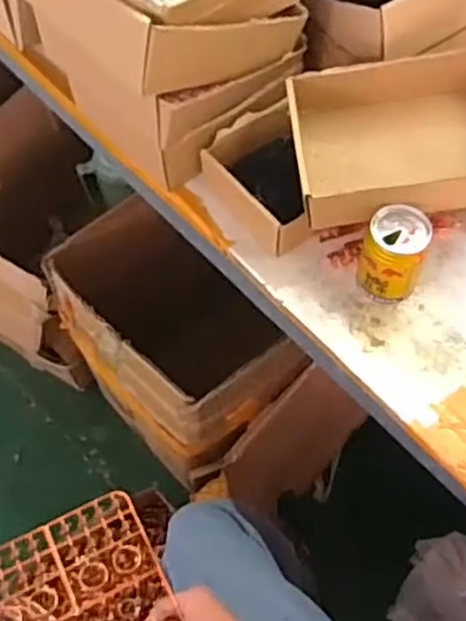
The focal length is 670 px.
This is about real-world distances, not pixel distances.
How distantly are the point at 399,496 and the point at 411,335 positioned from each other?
576mm

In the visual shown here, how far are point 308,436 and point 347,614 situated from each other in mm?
320

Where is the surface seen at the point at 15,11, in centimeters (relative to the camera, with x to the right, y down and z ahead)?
(-22.5, -31.1, 75.9)

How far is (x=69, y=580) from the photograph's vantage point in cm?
63.1

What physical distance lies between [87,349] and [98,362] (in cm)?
2.6

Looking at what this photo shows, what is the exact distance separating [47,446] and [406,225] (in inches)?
36.00

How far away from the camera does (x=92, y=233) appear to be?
103.4cm

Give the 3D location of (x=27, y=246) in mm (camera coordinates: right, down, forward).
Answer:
(-390, -120, 1350)

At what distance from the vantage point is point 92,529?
65.8 centimetres

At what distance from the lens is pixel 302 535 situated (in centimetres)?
118.4

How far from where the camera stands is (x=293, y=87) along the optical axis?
0.701m

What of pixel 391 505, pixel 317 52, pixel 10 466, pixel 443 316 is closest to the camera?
pixel 443 316

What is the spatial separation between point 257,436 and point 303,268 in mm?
358

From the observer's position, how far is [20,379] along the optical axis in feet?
4.453

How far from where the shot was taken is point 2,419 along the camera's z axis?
4.385 feet

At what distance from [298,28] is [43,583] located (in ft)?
2.005

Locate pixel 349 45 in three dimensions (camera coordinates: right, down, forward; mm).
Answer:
(128, -283, 740)

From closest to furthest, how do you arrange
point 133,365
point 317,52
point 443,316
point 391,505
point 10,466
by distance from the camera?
1. point 443,316
2. point 317,52
3. point 133,365
4. point 391,505
5. point 10,466

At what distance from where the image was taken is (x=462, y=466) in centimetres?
59.7

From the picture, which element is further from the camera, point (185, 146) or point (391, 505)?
point (391, 505)

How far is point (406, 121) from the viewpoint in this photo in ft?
2.342

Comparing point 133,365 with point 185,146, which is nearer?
point 185,146
